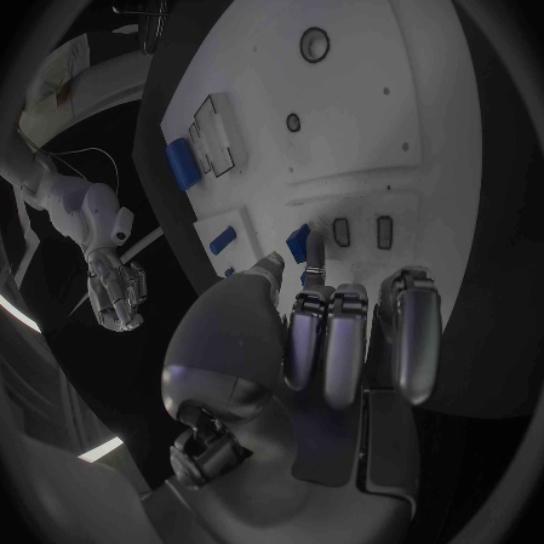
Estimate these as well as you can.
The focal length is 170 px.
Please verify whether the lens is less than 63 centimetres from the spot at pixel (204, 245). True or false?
True
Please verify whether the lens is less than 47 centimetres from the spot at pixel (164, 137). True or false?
True
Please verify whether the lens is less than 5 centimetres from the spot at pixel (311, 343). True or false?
False
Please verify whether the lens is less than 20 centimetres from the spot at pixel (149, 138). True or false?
False
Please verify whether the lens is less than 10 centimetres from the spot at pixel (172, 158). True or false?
False
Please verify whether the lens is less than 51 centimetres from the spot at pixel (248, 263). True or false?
True
